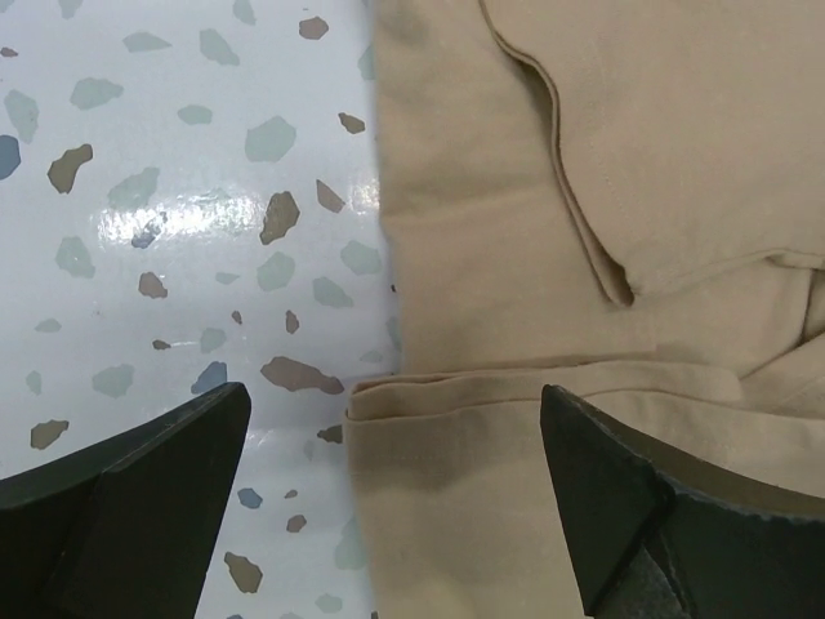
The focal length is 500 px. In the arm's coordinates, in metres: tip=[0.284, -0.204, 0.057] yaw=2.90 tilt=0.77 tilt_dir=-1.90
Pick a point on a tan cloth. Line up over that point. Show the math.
Tan cloth: at (508, 315)
Where the gripper would land: (387, 367)
Gap right in the picture ≈ 0.046 m
Gap up in the picture ≈ 0.021 m
Picture right, in the arm's axes = (cos(yaw), sin(yaw)) = (cos(2.90), sin(2.90)) = (-0.971, 0.239)
Picture up, in the arm's axes = (-sin(yaw), cos(yaw)) = (-0.239, -0.971)
Move = gap right × picture right + gap up × picture up = 0.046 × (-0.971, 0.239) + 0.021 × (-0.239, -0.971) = (-0.050, -0.009) m
Goal = tip + move = (0.284, -0.204) + (-0.050, -0.009) = (0.234, -0.213) m
Distance to move = √((-0.050)² + (-0.009)²) = 0.051 m
Lined up before moving (within 0.02 m)? 0.051 ≥ 0.02, so no
